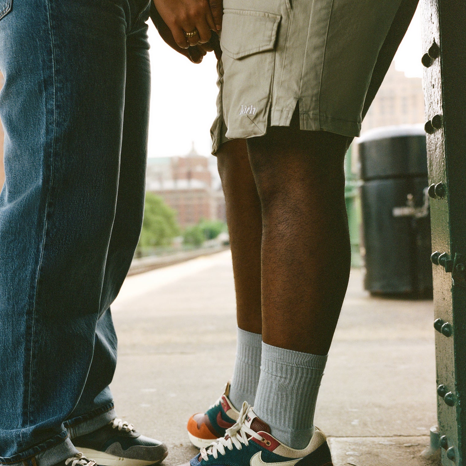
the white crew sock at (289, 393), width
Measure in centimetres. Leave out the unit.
10
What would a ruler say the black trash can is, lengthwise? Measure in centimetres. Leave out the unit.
91
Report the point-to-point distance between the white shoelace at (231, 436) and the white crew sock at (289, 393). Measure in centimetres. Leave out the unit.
12
